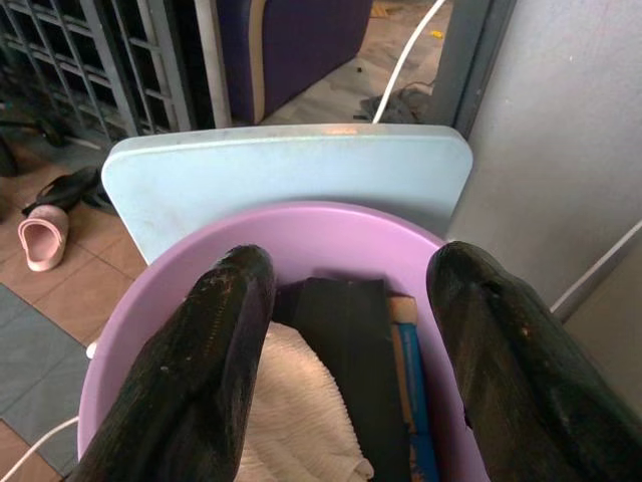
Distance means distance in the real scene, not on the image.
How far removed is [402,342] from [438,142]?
0.675 feet

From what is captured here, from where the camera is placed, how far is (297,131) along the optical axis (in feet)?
1.269

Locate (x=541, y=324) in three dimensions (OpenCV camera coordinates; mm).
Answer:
(35, 13, 66)

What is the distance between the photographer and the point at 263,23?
1.224 m

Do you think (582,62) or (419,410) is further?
(582,62)

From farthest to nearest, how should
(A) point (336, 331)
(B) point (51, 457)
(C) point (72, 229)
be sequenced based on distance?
1. (C) point (72, 229)
2. (B) point (51, 457)
3. (A) point (336, 331)

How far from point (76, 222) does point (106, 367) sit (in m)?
1.021

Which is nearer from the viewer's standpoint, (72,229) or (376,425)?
(376,425)

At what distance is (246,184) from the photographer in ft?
1.307

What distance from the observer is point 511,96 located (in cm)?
67.5

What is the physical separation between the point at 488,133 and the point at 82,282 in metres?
0.981

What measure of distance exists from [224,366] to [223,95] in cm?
120.2

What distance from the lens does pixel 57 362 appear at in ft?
2.894

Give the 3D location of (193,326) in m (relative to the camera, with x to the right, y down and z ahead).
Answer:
(-0.021, 0.014, 0.065)

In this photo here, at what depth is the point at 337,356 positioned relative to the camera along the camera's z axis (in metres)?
0.368

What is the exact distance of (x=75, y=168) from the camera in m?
1.274

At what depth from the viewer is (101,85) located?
1.156 m

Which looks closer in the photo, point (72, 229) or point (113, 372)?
point (113, 372)

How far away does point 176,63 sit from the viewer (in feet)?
3.141

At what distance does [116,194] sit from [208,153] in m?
0.098

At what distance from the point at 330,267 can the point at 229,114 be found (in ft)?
2.990

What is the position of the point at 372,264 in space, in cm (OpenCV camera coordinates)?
(4.9, 2.4, 41.4)

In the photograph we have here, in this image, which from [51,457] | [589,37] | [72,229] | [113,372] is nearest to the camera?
[113,372]
